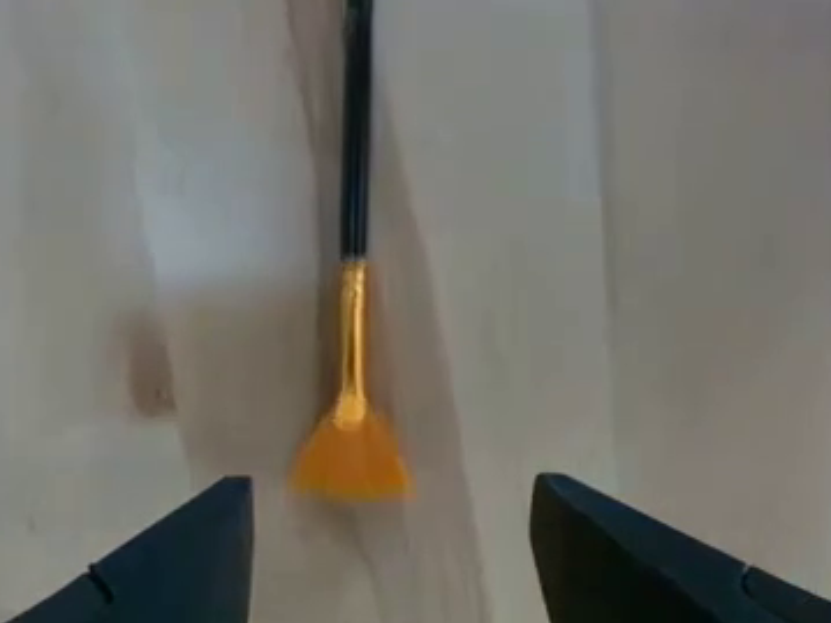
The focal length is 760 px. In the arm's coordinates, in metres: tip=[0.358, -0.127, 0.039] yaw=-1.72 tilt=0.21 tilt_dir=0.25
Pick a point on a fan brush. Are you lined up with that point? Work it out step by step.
Fan brush: pixel (348, 299)
Going straight down, the gripper lands at: (409, 436)
Gap right in the image ≈ -0.012 m
Gap up in the image ≈ 0.027 m
Image right, in the arm's axes = (cos(yaw), sin(yaw)) = (cos(-1.72), sin(-1.72)) = (-0.149, -0.989)
Image up, in the arm's axes = (-sin(yaw), cos(yaw)) = (0.989, -0.149)
Move = gap right × image right + gap up × image up = -0.012 × (-0.149, -0.989) + 0.027 × (0.989, -0.149) = (0.028, 0.008) m
Goal = tip + move = (0.358, -0.127) + (0.028, 0.008) = (0.386, -0.119) m
Distance to move = √(0.028² + 0.008²) = 0.029 m
Lined up (within 0.02 m)? 0.029 ≥ 0.02, so no
